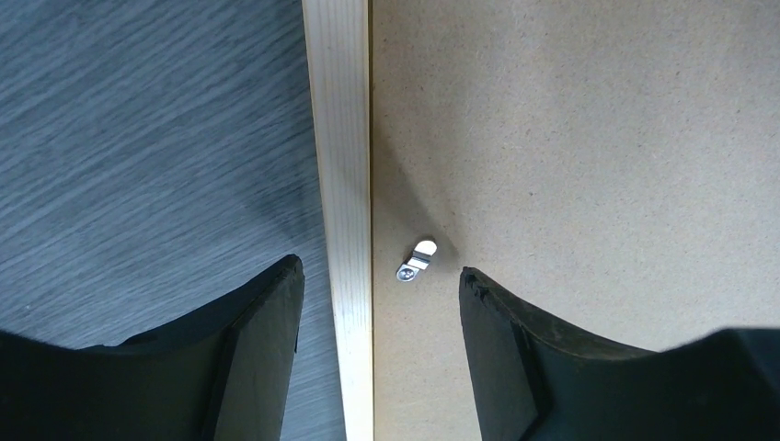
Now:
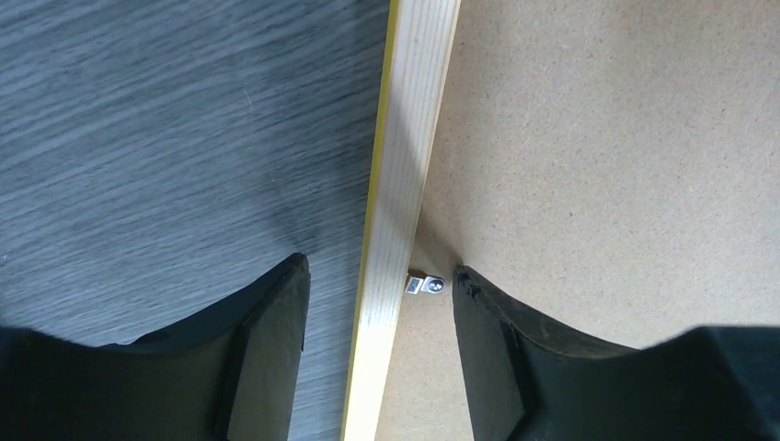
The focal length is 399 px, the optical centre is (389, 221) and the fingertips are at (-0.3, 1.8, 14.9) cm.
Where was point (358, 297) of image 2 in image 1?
[330, 292]
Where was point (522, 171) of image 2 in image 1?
[473, 158]
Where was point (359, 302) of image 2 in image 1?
[330, 297]
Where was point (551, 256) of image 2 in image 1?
[518, 236]
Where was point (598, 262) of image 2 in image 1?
[567, 236]
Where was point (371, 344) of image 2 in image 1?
[353, 339]
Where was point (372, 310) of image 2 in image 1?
[343, 304]
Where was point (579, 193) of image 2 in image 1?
[536, 172]
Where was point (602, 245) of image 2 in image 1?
[569, 220]
